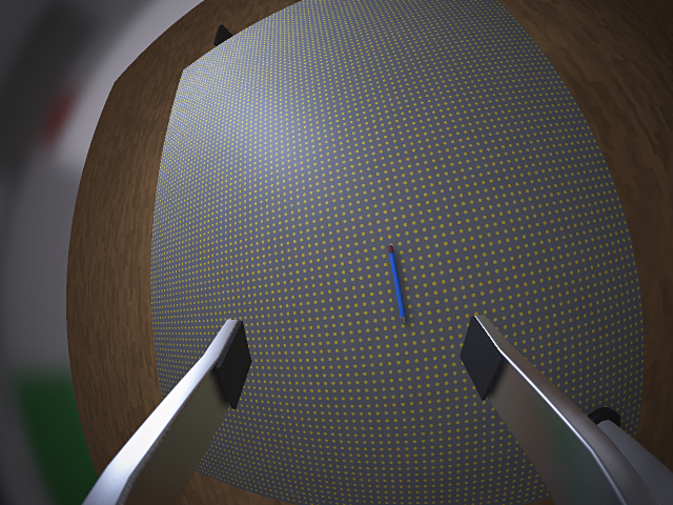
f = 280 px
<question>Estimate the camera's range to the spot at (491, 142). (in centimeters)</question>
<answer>39.0 centimeters</answer>
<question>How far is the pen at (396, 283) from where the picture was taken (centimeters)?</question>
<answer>40.8 centimeters</answer>
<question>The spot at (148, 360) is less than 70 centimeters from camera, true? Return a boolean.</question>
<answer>false</answer>
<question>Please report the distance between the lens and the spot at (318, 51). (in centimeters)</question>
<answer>56.6 centimeters</answer>
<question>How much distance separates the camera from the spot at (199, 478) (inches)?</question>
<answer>50.2 inches</answer>
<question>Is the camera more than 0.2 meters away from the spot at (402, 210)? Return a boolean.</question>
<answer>true</answer>
